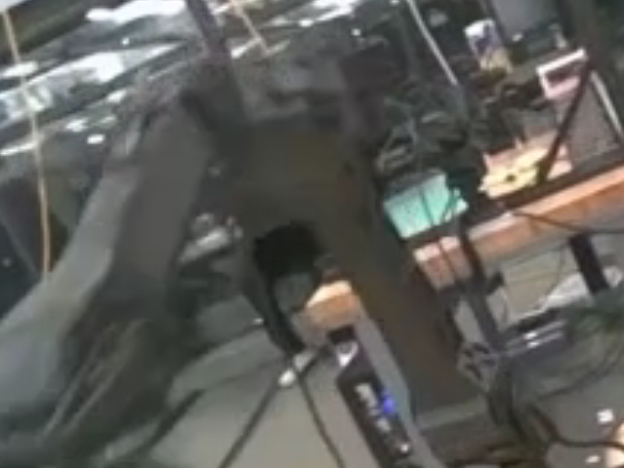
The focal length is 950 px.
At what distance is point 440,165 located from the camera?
2.18 meters

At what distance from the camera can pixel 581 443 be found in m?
0.74

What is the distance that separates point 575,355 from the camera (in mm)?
2991

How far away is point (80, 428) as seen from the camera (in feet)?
1.28

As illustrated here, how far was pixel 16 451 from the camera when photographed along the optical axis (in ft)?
1.26

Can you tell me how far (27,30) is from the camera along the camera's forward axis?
4.78m

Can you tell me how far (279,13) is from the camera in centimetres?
435.2

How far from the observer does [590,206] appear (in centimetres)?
192.9

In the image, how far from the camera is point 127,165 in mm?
512

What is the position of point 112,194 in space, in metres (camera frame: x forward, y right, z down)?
(0.497, -0.092, -0.017)
